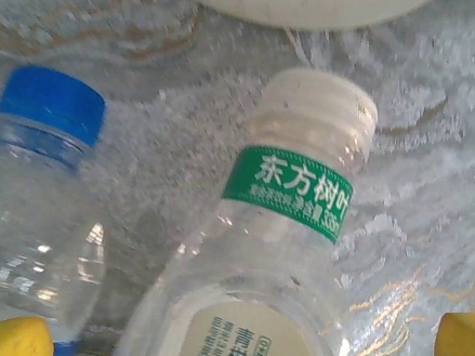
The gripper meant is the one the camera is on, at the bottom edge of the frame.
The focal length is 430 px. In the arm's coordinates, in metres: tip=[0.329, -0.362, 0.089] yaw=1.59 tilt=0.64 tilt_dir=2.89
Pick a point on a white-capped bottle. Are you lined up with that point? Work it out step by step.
White-capped bottle: at (263, 277)
Going straight down, the gripper lands at: (235, 333)
Error right in the image ≈ 0.008 m
Error up in the image ≈ 0.013 m
Image right, in the arm's axes = (cos(yaw), sin(yaw)) = (cos(1.59), sin(1.59)) = (-0.019, 1.000)
Image up, in the arm's axes = (-sin(yaw), cos(yaw)) = (-1.000, -0.019)
Move = error right × image right + error up × image up = 0.008 × (-0.019, 1.000) + 0.013 × (-1.000, -0.019) = (-0.013, 0.008) m
Target = tip + move = (0.329, -0.362) + (-0.013, 0.008) = (0.316, -0.354) m
Length of the move = √((-0.013)² + 0.008²) = 0.015 m
Lined up (within 0.02 m)? 0.015 < 0.02, so yes
